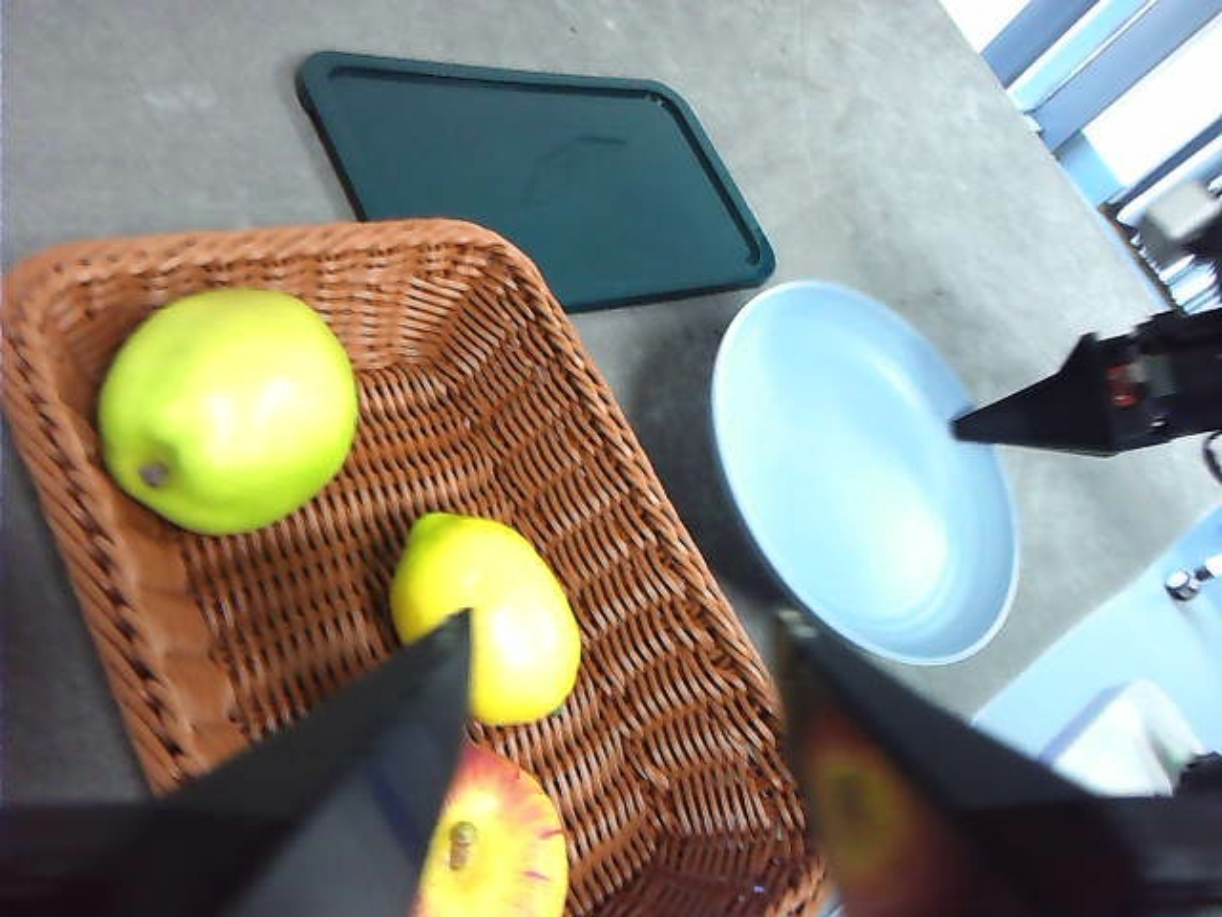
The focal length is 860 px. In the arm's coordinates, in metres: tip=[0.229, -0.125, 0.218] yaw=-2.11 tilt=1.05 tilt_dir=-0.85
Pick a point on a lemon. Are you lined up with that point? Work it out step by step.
Lemon: pixel (491, 612)
Where the gripper would land if lowered vertically: (319, 892)
Offset right in the image: about 0.027 m
Offset up in the image: about 0.076 m
Image right, in the arm's axes = (cos(yaw), sin(yaw)) = (cos(-2.11), sin(-2.11)) = (-0.513, -0.858)
Image up, in the arm's axes = (-sin(yaw), cos(yaw)) = (0.858, -0.513)
Move = offset right * image right + offset up * image up = 0.027 * (-0.513, -0.858) + 0.076 * (0.858, -0.513) = (0.051, -0.062) m
Goal = tip + move = (0.229, -0.125) + (0.051, -0.062) = (0.280, -0.187) m
Length of the move = sqrt(0.051^2 + (-0.062)^2) = 0.080 m
Lined up (within 0.02 m)? 0.080 >= 0.02, so no
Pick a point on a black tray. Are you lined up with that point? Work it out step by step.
Black tray: pixel (535, 180)
Where the gripper would land if lowered vertically: (319, 892)
Offset right in the image: about 0.044 m
Offset up in the image: about 0.362 m
Image right, in the arm's axes = (cos(yaw), sin(yaw)) = (cos(-2.11), sin(-2.11)) = (-0.513, -0.858)
Image up, in the arm's axes = (-sin(yaw), cos(yaw)) = (0.858, -0.513)
Move = offset right * image right + offset up * image up = 0.044 * (-0.513, -0.858) + 0.362 * (0.858, -0.513) = (0.288, -0.223) m
Goal = tip + move = (0.229, -0.125) + (0.288, -0.223) = (0.517, -0.348) m
Length of the move = sqrt(0.288^2 + (-0.223)^2) = 0.364 m
Lined up (within 0.02 m)? 0.364 >= 0.02, so no
